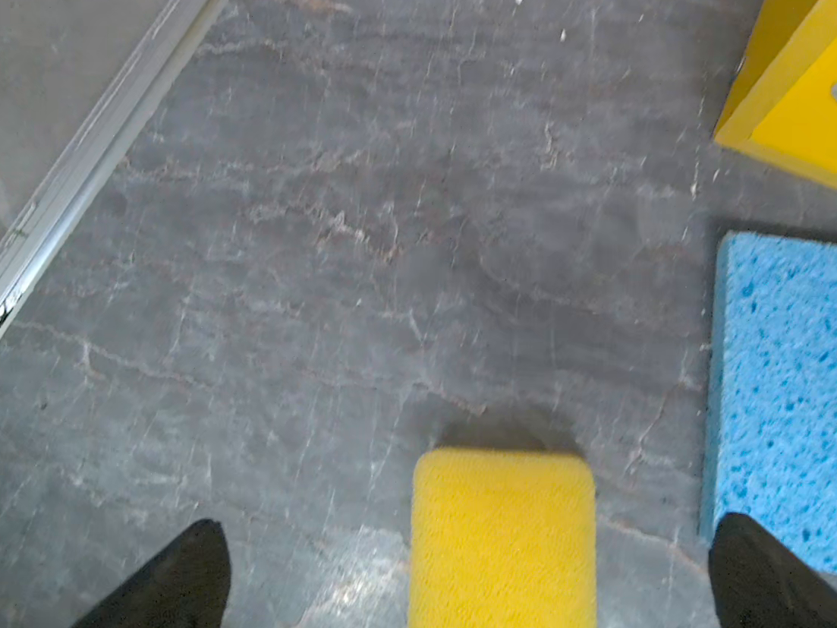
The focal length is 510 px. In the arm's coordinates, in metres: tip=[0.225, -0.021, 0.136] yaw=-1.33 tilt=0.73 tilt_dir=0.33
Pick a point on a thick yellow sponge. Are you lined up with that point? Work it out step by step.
Thick yellow sponge: pixel (504, 531)
Where the gripper would land if lowered straight down: (485, 483)
Error right in the picture: about 0.008 m
Error up in the picture: about -0.015 m
Picture right, in the arm's axes = (cos(yaw), sin(yaw)) = (cos(-1.33), sin(-1.33)) = (0.238, -0.971)
Picture up, in the arm's axes = (-sin(yaw), cos(yaw)) = (0.971, 0.238)
Move = error right * picture right + error up * picture up = 0.008 * (0.238, -0.971) + (-0.015) * (0.971, 0.238) = (-0.013, -0.011) m
Target = tip + move = (0.225, -0.021) + (-0.013, -0.011) = (0.212, -0.032) m
Distance to move = sqrt((-0.013)^2 + (-0.011)^2) = 0.017 m
Lined up (within 0.02 m)? 0.017 < 0.02, so yes
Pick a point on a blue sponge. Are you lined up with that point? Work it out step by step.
Blue sponge: pixel (813, 459)
Where the gripper would land if lowered straight down: (485, 483)
Error right in the picture: about 0.129 m
Error up in the picture: about 0.008 m
Picture right, in the arm's axes = (cos(yaw), sin(yaw)) = (cos(-1.33), sin(-1.33)) = (0.238, -0.971)
Picture up, in the arm's axes = (-sin(yaw), cos(yaw)) = (0.971, 0.238)
Move = error right * picture right + error up * picture up = 0.129 * (0.238, -0.971) + 0.008 * (0.971, 0.238) = (0.038, -0.123) m
Target = tip + move = (0.225, -0.021) + (0.038, -0.123) = (0.263, -0.144) m
Distance to move = sqrt(0.038^2 + (-0.123)^2) = 0.129 m
Lined up (within 0.02 m)? 0.129 >= 0.02, so no
